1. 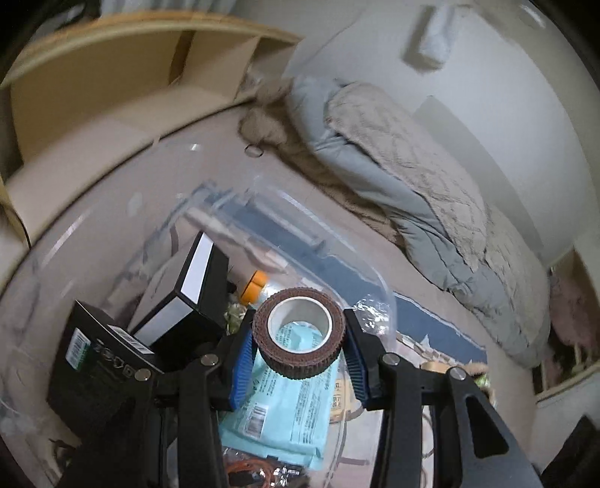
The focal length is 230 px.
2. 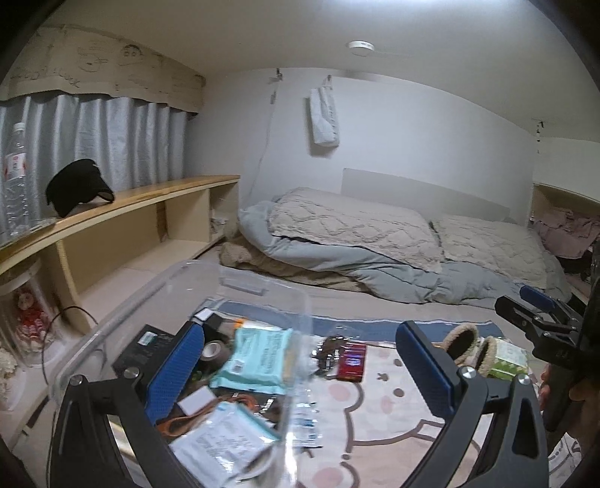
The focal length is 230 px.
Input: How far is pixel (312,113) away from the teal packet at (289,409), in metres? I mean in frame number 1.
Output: Roughly 0.546 metres
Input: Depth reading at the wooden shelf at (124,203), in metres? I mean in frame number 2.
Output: Roughly 0.451 metres
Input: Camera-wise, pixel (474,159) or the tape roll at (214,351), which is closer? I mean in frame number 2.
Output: The tape roll at (214,351)
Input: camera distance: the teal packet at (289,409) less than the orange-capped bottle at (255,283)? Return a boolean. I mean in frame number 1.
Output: True
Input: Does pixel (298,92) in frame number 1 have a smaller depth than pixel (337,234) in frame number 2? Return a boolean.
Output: True
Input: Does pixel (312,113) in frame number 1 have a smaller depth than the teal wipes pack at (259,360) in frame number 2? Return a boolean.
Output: False
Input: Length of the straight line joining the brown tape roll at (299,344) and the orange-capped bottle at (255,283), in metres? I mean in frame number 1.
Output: Roughly 0.082 metres
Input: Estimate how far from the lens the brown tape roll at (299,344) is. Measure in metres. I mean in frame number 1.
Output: Roughly 0.196 metres
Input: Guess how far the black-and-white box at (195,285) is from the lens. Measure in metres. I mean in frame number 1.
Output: Roughly 0.169 metres
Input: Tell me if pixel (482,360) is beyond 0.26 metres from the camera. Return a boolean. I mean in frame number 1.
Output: True
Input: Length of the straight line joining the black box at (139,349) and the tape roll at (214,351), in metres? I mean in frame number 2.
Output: Roughly 0.117 metres
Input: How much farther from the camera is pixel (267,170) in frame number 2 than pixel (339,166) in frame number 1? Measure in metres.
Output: 0.656 metres
